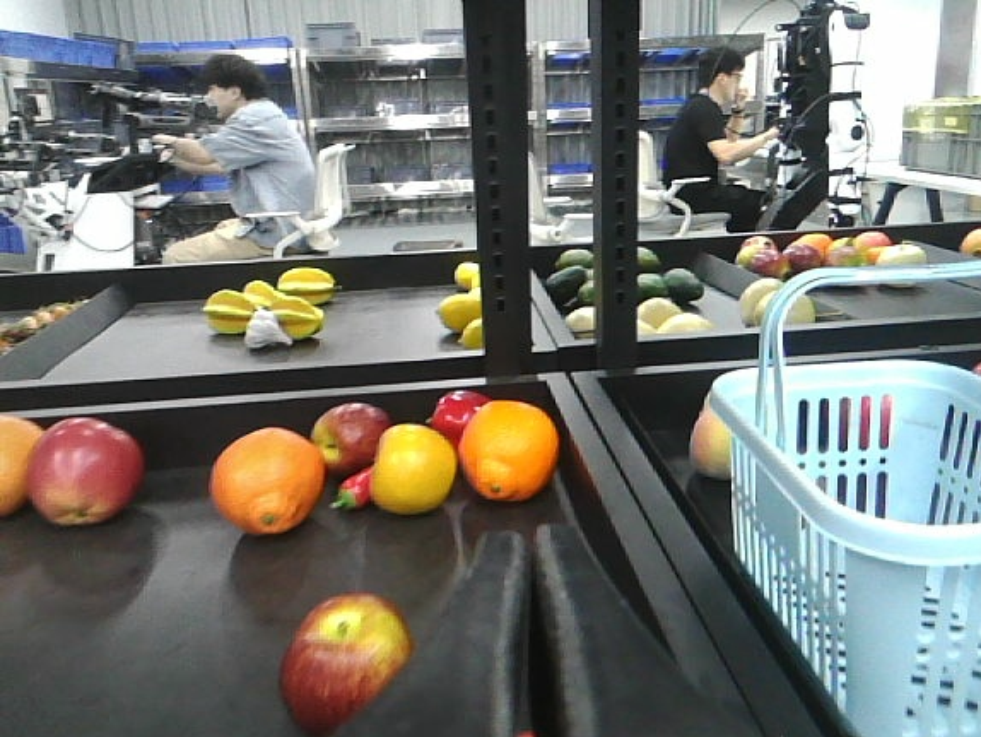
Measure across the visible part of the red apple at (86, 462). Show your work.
Real span ≈ 9.5 cm
Opposite edges: (86, 418), (86, 524)
Apparent span = 524 - 418 = 106 px
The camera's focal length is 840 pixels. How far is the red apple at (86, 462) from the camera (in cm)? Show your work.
Depth = focal length * real span / apparent span = 840 * 9.5 / 106 = 75.3 cm
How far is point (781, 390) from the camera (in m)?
0.512
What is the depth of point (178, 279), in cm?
161.9
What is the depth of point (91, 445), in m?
0.757
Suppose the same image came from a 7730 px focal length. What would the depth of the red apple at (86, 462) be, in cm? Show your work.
Depth = focal length * real span / apparent span = 7730 * 9.5 / 106 = 692.8 cm
